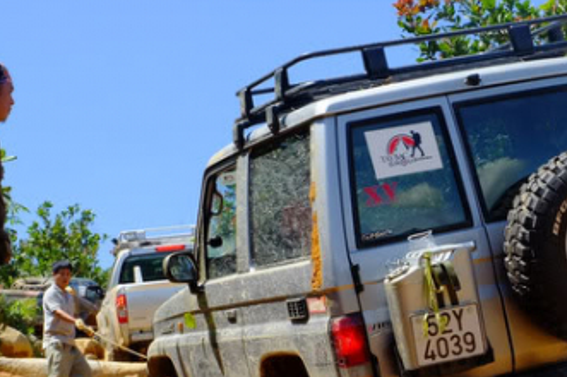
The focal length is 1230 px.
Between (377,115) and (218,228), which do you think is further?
(218,228)

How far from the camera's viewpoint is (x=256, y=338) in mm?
6041

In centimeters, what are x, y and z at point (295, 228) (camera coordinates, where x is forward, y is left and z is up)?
(565, -5, -18)

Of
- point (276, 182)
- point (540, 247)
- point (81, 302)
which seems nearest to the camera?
point (540, 247)

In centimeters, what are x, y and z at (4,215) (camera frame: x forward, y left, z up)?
(644, 147, -14)

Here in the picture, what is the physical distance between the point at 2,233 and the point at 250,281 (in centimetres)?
134

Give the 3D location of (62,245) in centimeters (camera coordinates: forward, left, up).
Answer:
(3800, 686, -178)

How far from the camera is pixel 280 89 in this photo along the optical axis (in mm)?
5805

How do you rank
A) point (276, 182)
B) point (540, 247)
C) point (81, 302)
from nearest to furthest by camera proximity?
point (540, 247), point (276, 182), point (81, 302)

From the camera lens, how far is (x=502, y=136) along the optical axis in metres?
5.49

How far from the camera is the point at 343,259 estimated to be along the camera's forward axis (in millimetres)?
5158

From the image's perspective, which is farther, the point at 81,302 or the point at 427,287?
the point at 81,302

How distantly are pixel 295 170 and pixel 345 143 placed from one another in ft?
1.37

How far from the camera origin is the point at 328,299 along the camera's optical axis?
17.0 feet

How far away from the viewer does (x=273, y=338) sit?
5.80 m

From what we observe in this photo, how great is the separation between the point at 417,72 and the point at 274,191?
3.02 ft

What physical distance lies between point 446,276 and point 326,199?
61cm

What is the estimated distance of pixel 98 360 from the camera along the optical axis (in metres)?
18.8

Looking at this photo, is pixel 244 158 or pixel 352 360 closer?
pixel 352 360

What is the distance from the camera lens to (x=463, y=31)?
5.61 meters

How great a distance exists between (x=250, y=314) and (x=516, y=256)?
1618 millimetres

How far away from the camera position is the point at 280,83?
19.0 ft

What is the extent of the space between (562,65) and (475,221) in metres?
0.89
